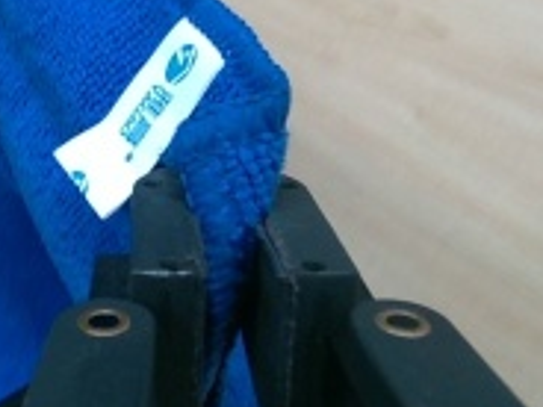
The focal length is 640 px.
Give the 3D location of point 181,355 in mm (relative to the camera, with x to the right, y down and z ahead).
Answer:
(-10, 17, 74)

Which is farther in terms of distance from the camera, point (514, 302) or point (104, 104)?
point (514, 302)

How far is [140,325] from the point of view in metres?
0.07

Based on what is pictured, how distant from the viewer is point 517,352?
0.20 metres

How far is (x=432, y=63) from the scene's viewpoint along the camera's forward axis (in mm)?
282

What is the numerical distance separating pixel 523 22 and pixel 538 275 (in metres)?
0.14

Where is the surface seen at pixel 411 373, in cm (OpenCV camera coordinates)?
(1.3, 1.6, 6.4)

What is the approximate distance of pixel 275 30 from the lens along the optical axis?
295 mm

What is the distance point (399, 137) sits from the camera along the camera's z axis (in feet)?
0.83

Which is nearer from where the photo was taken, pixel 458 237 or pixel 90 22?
pixel 90 22

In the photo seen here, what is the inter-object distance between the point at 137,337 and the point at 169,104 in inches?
1.68

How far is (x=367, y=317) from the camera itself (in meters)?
0.07

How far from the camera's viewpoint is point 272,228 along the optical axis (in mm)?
86

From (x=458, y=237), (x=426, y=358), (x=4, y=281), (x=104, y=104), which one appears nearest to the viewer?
(x=426, y=358)

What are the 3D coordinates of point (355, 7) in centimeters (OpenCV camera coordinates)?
(3.8, -9.2, 30.7)

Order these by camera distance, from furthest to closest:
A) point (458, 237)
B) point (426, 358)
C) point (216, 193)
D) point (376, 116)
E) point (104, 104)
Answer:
point (376, 116) > point (458, 237) > point (104, 104) > point (216, 193) > point (426, 358)

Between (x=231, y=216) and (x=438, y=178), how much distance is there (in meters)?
0.17

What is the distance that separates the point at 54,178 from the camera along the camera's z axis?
0.11 metres

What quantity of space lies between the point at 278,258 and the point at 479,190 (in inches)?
6.89

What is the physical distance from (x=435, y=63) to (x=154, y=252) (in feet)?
0.76

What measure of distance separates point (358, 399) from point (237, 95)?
0.145ft

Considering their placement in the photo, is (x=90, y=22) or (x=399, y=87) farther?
(x=399, y=87)

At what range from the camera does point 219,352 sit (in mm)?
87
